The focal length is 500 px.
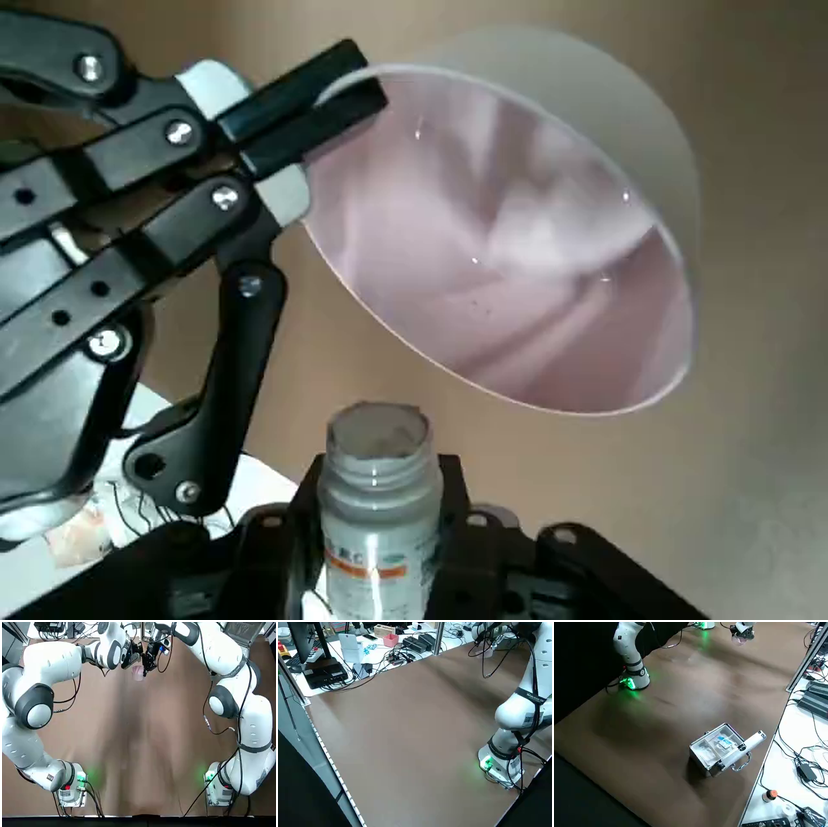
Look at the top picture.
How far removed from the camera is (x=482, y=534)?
0.102m

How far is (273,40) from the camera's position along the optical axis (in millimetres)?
450

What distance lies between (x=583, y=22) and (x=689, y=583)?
17.06 inches

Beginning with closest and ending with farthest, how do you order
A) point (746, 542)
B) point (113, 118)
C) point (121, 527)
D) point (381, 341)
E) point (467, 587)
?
1. point (467, 587)
2. point (113, 118)
3. point (746, 542)
4. point (381, 341)
5. point (121, 527)

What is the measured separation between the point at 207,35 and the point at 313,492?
1.714ft

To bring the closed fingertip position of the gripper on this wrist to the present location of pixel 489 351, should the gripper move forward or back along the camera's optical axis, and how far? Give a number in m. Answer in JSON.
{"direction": "forward", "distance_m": 0.043}

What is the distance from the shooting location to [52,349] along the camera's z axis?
3.98 inches

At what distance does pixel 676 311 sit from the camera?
13.6 centimetres

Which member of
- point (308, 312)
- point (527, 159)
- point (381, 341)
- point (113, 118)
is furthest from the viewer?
point (308, 312)

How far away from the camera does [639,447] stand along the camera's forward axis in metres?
0.392

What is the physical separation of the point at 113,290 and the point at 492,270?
5.60 inches

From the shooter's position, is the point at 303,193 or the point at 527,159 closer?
the point at 303,193

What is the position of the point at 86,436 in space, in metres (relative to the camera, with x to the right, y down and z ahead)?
(-0.073, 0.027, 0.110)

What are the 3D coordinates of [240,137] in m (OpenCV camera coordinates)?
(-0.038, -0.040, 0.110)

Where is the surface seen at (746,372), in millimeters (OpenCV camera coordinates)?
(220, 37, 332)

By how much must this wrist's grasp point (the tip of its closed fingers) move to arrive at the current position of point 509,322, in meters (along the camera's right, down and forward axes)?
(0.046, -0.049, 0.046)

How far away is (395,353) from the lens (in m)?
0.500

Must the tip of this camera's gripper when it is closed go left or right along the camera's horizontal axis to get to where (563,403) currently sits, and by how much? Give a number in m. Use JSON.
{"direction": "right", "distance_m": 0.058}

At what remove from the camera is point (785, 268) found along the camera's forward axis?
0.301m

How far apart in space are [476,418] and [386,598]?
35.7 cm

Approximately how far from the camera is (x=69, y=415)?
4.23 inches

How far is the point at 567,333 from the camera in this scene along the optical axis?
188 mm

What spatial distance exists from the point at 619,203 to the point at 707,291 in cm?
19.6

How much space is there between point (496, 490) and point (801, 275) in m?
0.313

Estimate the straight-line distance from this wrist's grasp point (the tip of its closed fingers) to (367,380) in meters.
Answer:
0.383

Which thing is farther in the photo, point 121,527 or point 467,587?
point 121,527

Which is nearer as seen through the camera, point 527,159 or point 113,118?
point 113,118
